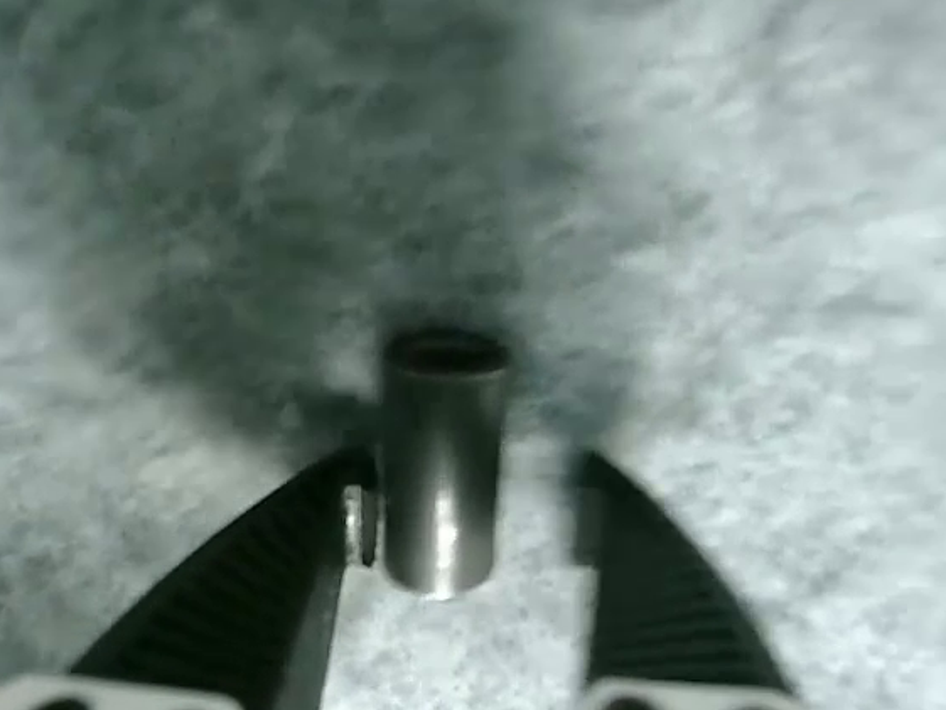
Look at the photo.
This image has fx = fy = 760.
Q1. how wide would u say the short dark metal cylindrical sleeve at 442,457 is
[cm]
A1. 1.8 cm.

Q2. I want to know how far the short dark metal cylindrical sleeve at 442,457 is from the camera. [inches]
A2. 4.1 in.

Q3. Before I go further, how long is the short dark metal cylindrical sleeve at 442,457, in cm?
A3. 3.9 cm.

